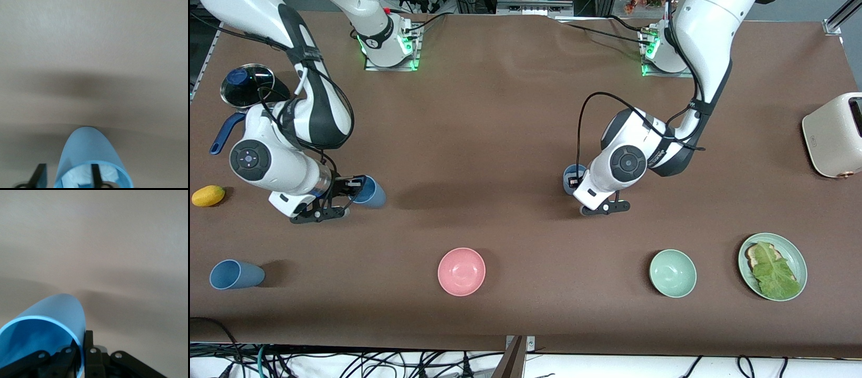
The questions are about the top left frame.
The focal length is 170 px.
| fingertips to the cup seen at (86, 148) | 1.3 inches |
